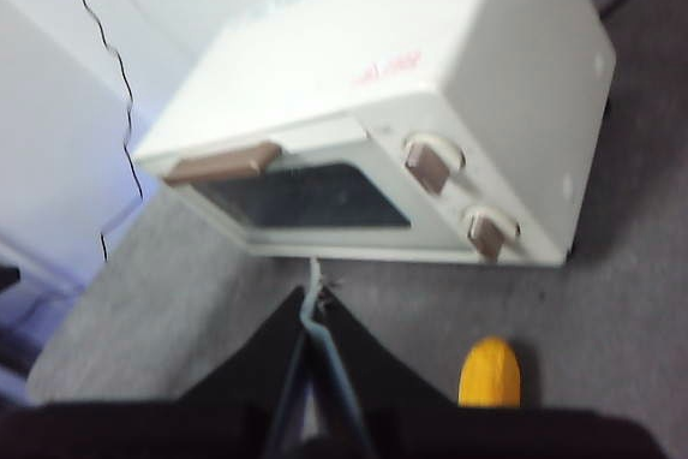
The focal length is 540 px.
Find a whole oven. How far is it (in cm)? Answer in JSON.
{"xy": [400, 137], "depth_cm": 31.8}
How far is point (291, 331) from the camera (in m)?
0.102
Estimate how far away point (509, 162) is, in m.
0.315
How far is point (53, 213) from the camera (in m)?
1.136
